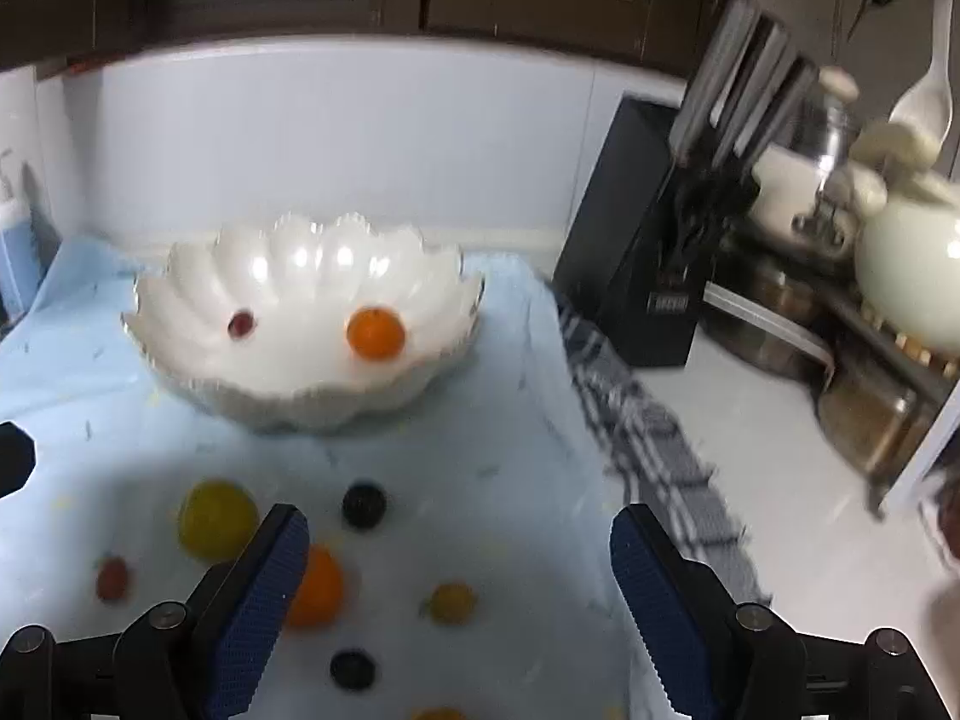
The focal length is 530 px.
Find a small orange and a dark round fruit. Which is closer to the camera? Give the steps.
Small orange: at (374, 328), depth ~ 40.8 cm
Dark round fruit: at (350, 670), depth ~ 21.3 cm
Compare the depths: 21.3 < 40.8
Closer to the camera: dark round fruit
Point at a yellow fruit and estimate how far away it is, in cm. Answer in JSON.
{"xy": [218, 516], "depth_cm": 24.5}
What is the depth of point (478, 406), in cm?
39.3
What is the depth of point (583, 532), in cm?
29.2
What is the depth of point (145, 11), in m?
0.433
